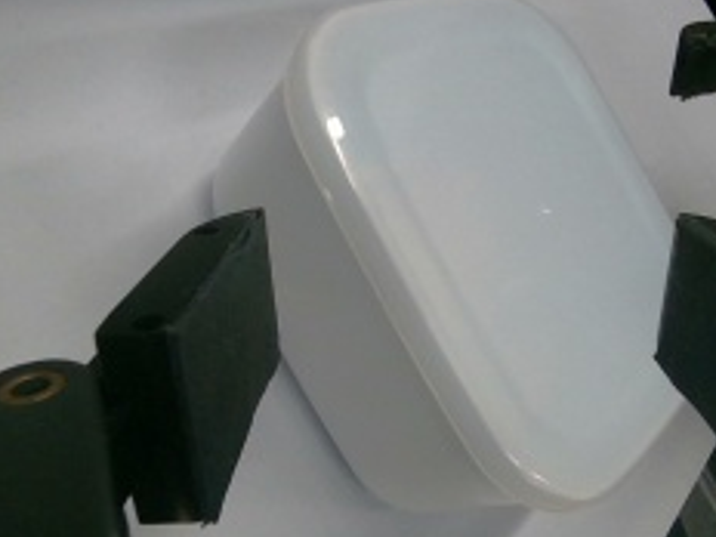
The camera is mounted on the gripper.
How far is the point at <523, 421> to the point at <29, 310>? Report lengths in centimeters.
In the real scene, the point at <523, 421> and the point at <29, 310> are separated by 10.8 centimeters, point to point.
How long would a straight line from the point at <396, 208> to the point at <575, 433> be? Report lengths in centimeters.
The direct distance between the point at <396, 208> and the point at <575, 433> works out to 6.2 centimeters.
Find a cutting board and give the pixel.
I don't see any cutting board in this image.
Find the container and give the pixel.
<467, 245>
